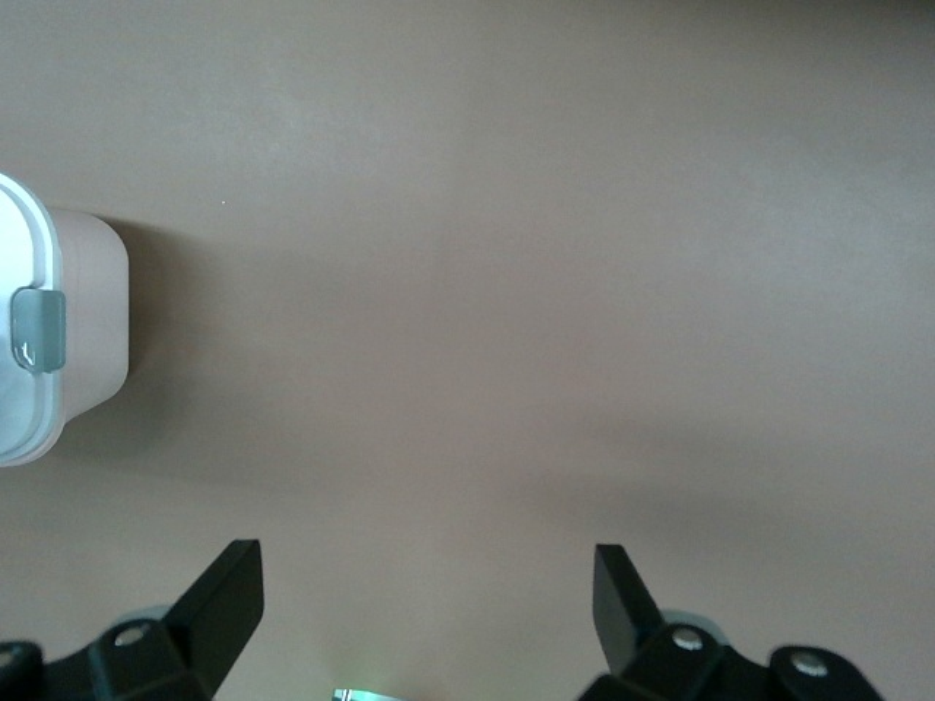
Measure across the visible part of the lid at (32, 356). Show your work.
True span ≈ 21.4 cm
Opposite edges: (32, 196), (32, 459)
Apparent span = 459 - 196 = 263 px
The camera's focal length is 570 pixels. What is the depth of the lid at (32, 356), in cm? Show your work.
Depth = focal length × true span / apparent span = 570 × 21.4 / 263 = 46.4 cm
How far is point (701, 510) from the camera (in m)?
0.615
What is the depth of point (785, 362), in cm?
58.4
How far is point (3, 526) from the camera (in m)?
0.640
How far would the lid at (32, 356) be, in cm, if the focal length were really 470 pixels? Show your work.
Depth = focal length × true span / apparent span = 470 × 21.4 / 263 = 38.2 cm
